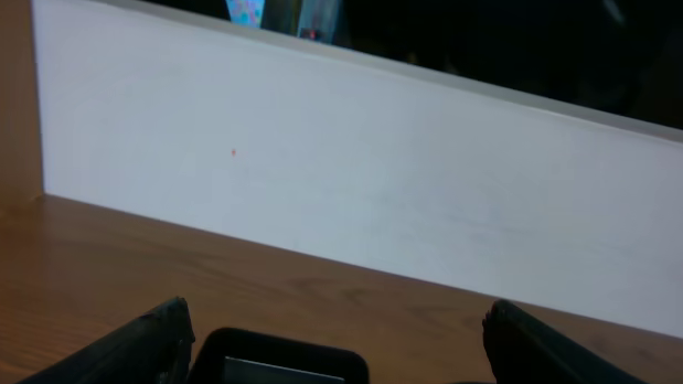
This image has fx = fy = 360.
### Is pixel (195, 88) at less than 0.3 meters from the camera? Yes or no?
No

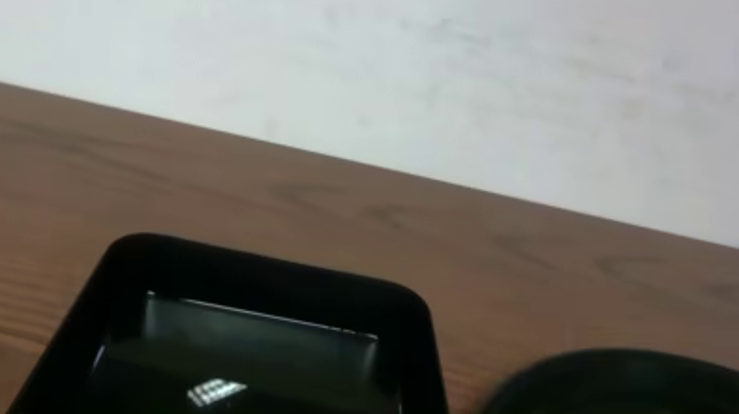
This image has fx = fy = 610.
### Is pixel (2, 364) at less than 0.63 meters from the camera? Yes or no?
Yes

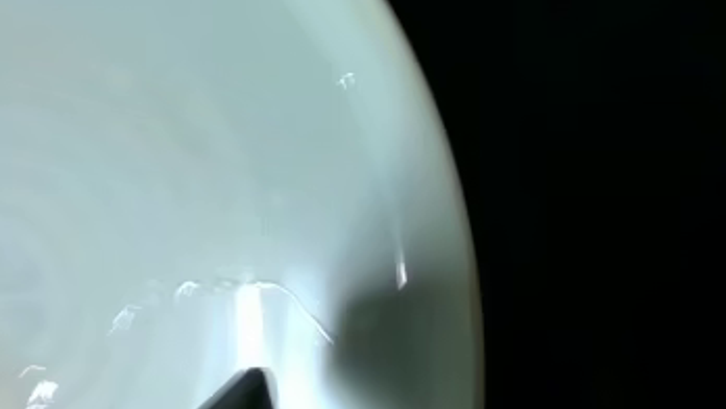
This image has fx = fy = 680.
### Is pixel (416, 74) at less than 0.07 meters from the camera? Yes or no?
No

